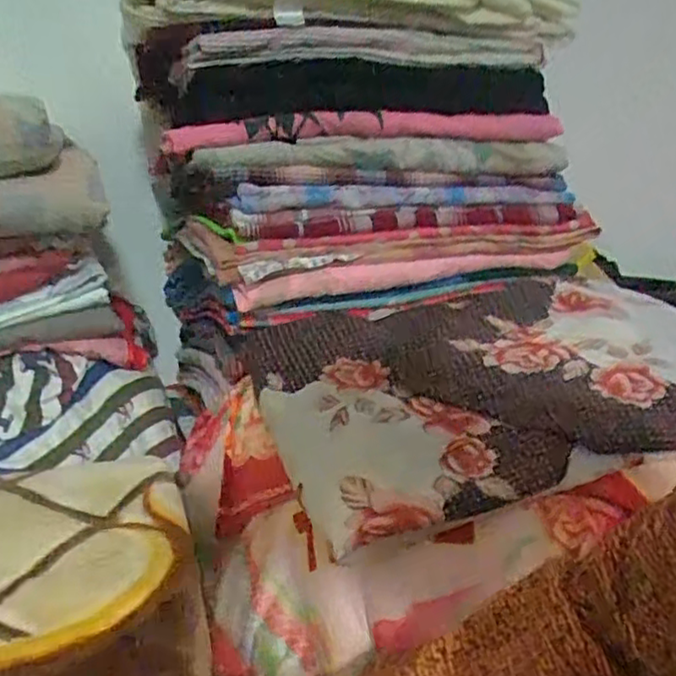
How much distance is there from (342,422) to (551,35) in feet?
2.204

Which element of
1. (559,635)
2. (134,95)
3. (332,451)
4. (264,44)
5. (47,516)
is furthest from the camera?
(134,95)

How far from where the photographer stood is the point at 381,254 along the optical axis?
86.2 centimetres

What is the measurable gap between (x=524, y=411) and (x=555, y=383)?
4.8 cm

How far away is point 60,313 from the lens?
29.98 inches

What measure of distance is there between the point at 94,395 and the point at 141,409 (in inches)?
2.34

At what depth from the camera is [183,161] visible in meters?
0.748

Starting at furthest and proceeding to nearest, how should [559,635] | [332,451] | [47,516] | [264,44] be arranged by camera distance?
[264,44] → [47,516] → [332,451] → [559,635]

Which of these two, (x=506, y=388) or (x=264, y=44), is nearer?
(x=506, y=388)

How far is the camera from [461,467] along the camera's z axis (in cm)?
54.1

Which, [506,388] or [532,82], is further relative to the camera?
[532,82]

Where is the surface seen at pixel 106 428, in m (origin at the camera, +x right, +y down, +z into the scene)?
(-0.280, 0.110, 0.810)

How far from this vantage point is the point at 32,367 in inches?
30.61

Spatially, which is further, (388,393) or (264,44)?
(264,44)

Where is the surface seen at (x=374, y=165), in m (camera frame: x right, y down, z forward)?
(0.046, -0.218, 0.841)

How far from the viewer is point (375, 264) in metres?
0.863

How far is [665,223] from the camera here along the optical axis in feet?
4.579

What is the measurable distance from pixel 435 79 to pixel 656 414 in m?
0.531

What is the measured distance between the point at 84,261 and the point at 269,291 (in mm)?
213

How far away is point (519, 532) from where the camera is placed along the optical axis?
543 mm

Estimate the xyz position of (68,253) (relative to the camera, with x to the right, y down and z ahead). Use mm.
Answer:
(-304, -95, 753)

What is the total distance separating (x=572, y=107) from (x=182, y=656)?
0.848 metres

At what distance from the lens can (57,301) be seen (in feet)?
2.476
